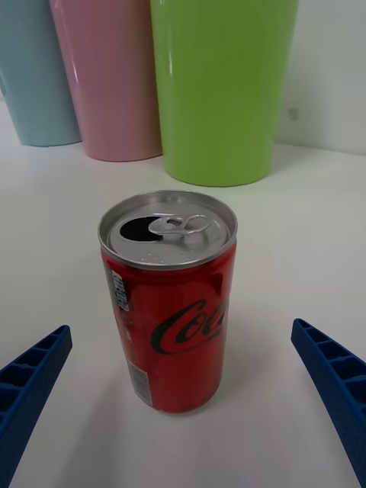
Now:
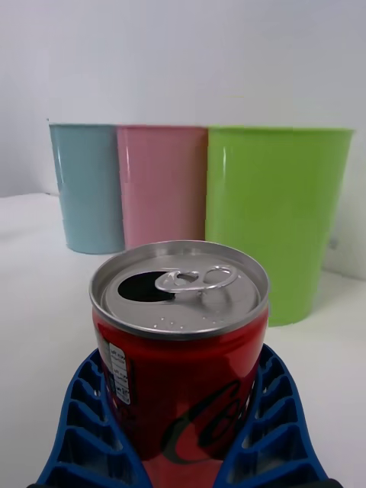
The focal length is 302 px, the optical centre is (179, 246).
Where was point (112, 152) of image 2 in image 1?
[47, 18]
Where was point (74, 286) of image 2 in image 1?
[31, 174]
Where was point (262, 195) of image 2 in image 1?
[208, 38]
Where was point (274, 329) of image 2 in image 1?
[231, 190]
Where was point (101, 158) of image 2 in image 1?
[35, 26]
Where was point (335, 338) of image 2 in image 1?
[287, 193]
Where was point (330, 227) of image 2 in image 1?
[283, 78]
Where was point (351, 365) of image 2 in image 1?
[299, 210]
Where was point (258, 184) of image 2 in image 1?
[203, 25]
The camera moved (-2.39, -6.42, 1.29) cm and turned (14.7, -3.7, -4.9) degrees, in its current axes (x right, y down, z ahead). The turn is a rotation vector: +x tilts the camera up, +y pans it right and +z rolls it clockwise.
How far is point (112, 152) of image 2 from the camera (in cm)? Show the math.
Match in image 1: (47, 18)
Lens distortion: too large to triangulate
Depth ≈ 48.1 cm
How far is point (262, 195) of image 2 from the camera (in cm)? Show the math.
Match in image 1: (208, 38)
Lens distortion: too large to triangulate
Depth ≈ 30.6 cm
